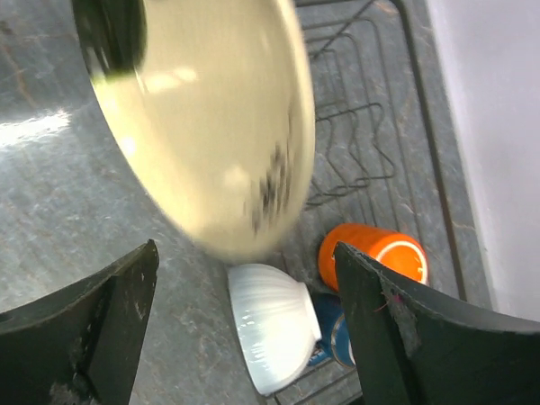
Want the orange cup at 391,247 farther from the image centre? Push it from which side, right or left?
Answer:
left
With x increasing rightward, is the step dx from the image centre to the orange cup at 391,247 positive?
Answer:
yes
